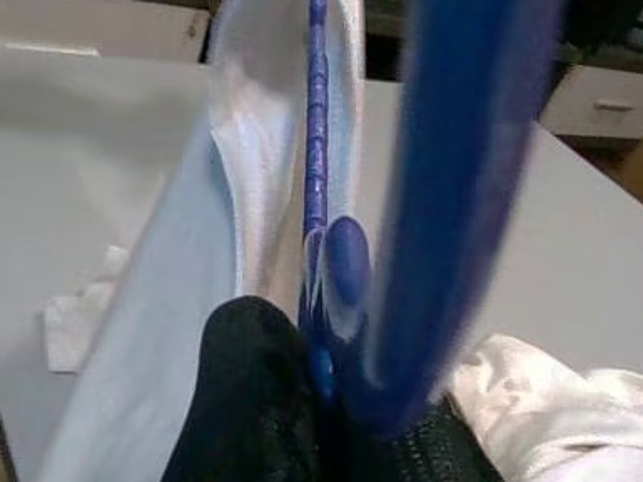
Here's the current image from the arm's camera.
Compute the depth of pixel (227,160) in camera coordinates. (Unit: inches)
6
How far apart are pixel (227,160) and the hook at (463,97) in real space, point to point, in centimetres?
10
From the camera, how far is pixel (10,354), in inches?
13
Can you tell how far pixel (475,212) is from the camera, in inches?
3
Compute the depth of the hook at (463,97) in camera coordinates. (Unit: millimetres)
63
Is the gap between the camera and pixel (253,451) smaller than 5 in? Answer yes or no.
Yes
